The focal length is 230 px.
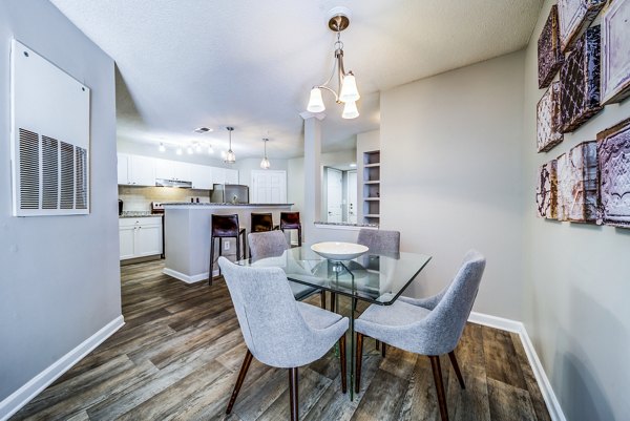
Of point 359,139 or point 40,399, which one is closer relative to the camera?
point 40,399

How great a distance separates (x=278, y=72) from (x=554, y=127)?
2171mm

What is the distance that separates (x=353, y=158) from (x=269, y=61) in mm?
3717

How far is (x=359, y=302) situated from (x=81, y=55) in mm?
3245

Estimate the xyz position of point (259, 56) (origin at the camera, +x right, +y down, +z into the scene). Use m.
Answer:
(-0.49, -1.36, 2.03)

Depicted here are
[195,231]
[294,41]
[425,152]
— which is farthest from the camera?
[195,231]

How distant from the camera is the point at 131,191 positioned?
4.91m

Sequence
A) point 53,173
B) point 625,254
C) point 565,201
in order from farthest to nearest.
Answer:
point 53,173, point 565,201, point 625,254

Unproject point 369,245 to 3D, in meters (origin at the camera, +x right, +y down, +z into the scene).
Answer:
(0.53, 0.34, 2.26)

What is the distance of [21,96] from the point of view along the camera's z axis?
1.28 m

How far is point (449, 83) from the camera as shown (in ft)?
7.32

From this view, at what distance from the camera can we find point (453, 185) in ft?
7.28

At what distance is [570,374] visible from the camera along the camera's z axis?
1081 millimetres

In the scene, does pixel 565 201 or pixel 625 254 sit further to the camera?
pixel 565 201

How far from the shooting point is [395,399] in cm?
129

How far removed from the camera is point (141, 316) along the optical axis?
2.27m

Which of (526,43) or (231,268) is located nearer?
(231,268)

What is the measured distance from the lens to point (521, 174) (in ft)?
6.34

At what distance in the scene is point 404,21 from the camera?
163 centimetres

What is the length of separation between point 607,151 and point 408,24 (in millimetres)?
1456

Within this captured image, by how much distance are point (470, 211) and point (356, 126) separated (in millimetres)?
2472

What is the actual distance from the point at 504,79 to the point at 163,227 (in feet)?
18.6

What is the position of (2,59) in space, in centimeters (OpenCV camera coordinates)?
(-163, -79, 120)
